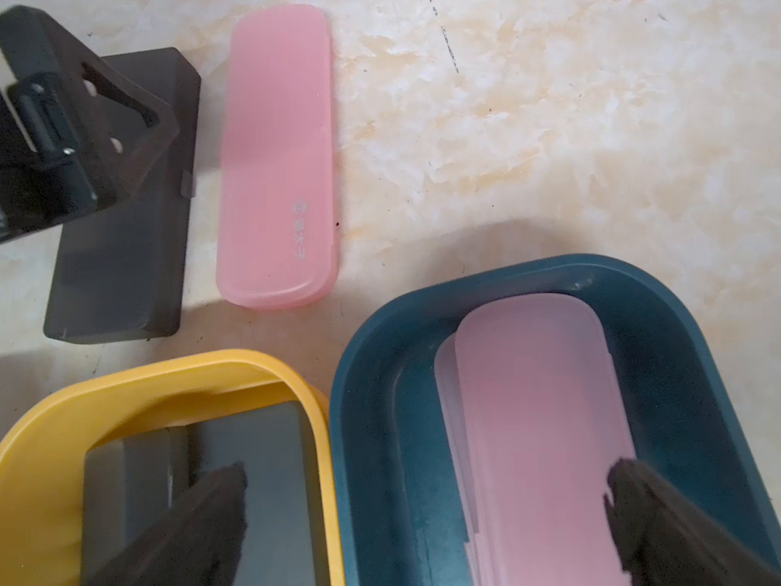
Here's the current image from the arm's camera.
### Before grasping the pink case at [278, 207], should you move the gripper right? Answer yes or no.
no

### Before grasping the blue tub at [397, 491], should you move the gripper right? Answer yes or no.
no

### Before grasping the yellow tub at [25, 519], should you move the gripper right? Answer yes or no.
no

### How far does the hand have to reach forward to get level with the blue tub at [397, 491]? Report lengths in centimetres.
approximately 8.4 cm

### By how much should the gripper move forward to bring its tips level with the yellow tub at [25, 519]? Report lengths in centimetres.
approximately 5.9 cm

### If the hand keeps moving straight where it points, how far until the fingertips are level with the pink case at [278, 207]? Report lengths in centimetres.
approximately 19.6 cm

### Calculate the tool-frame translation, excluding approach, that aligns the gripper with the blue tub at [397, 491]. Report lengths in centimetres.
left 1.9 cm / down 11.2 cm

